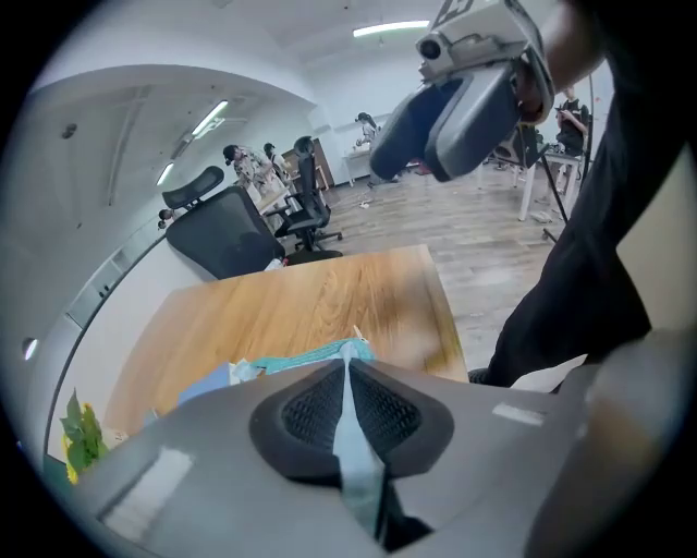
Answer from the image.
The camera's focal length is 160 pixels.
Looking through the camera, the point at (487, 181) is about 2.11 meters away.
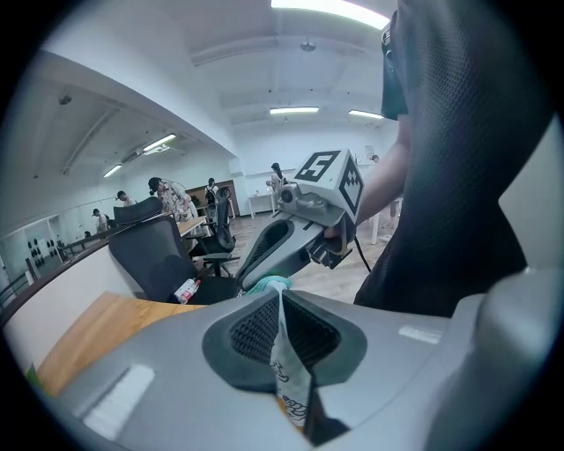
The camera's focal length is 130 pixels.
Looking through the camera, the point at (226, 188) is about 1.52 meters away.
